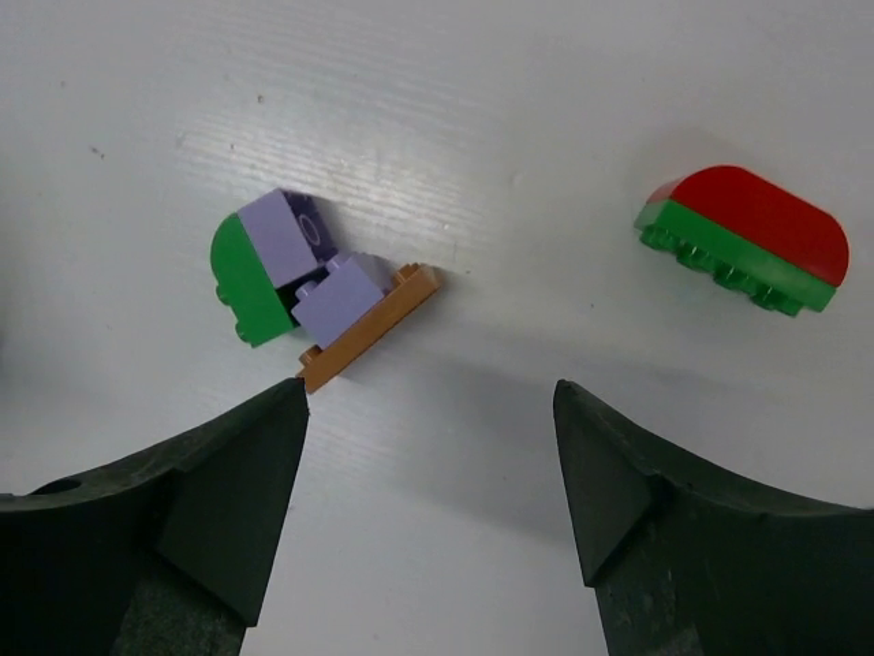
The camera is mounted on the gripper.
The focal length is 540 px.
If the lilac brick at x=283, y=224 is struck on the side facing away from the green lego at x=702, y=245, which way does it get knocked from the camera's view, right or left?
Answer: Right
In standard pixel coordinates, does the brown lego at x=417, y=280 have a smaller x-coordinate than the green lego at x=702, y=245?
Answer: Yes
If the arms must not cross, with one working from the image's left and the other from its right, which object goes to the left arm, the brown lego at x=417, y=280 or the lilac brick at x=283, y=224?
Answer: The lilac brick
